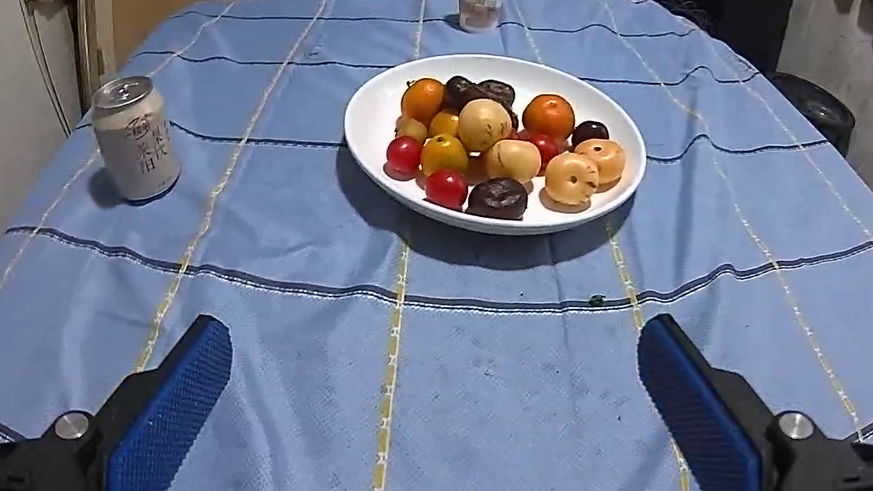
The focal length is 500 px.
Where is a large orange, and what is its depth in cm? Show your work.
Position in the image: (551, 114)
Opposite edges: (526, 107), (574, 122)
Size in the image = √((574 - 526)² + (122 - 107)²) = 50 px
Physical size ≈ 4.4 cm
Distance = focal length · physical size / size in the image = 500 · 4.4 / 50 = 44.0 cm
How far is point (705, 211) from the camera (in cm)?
38.2
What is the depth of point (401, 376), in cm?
26.7
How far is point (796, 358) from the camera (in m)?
0.265
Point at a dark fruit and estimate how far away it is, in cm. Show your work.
Position in the image: (497, 198)
Opposite edges: (471, 193), (527, 201)
Size in the image = √((527 - 471)² + (201 - 193)²) = 57 px
Physical size ≈ 4.0 cm
Distance = focal length · physical size / size in the image = 500 · 4.0 / 57 = 35.1 cm
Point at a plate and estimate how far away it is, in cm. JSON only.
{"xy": [375, 106], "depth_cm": 44.6}
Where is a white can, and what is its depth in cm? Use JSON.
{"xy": [131, 128], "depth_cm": 32.9}
